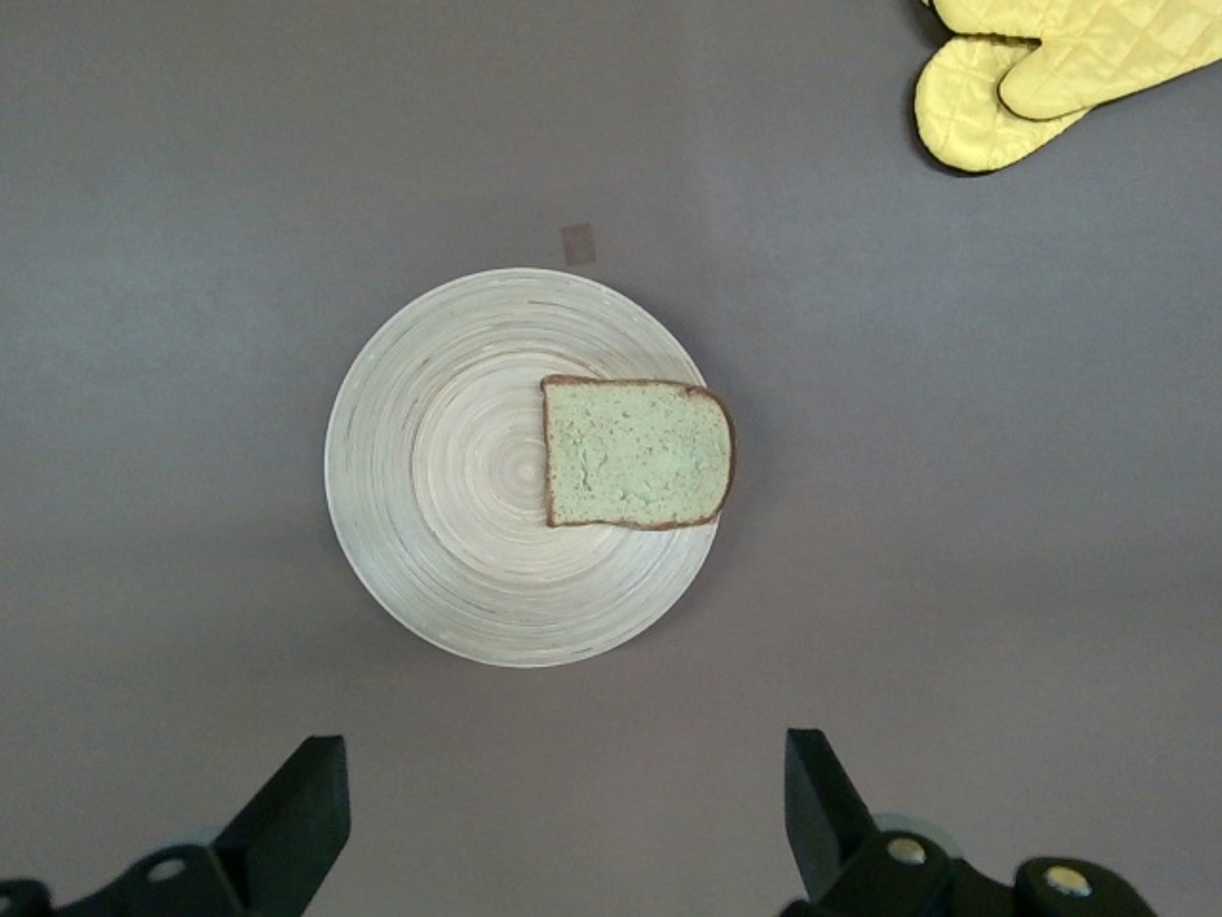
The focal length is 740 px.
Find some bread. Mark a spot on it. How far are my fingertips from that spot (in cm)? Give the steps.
Where the fingertips would meet: at (570, 746), depth ~ 16.4 cm
Bread: at (638, 447), depth ~ 54.4 cm
Forward = object depth - fingertip depth = 54.4 - 16.4 = 38.0 cm
Right of the fingertips ~ 2.6 cm
Down from the fingertips ~ -7.6 cm
Straight-line distance = sqrt(forward**2 + right**2 + down**2) = sqrt(38.0**2 + 2.6**2 + (-7.6)**2) = 38.8 cm
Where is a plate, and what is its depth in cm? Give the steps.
Location: (434, 434)
Edge pixels: (501, 270), (533, 666)
Span in pixels = sqrt((533 - 501)**2 + (666 - 270)**2) = 397 px
Physical span ~ 30.0 cm
Distance from the camera = focal length * physical span / span in pixels = 740 * 30.0 / 397 = 55.9 cm
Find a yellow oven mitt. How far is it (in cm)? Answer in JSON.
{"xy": [1104, 48], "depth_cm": 51.9}
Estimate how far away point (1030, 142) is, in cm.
54.1
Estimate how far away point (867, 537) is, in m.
0.596
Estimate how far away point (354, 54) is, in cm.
55.1
